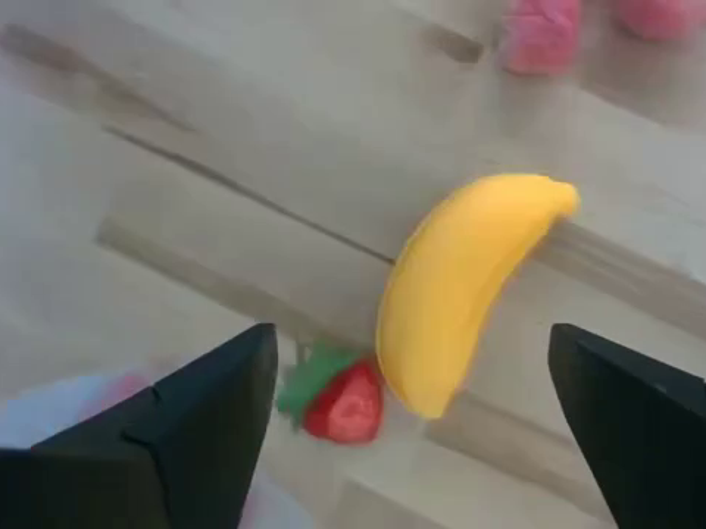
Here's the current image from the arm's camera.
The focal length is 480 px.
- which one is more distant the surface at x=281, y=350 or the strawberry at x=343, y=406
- The surface at x=281, y=350
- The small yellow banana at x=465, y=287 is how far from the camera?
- 0.150 m
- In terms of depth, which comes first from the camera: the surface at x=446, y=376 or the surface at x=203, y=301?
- The surface at x=446, y=376
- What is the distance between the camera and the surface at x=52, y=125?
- 0.200 m
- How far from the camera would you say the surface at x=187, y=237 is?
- 0.196 m
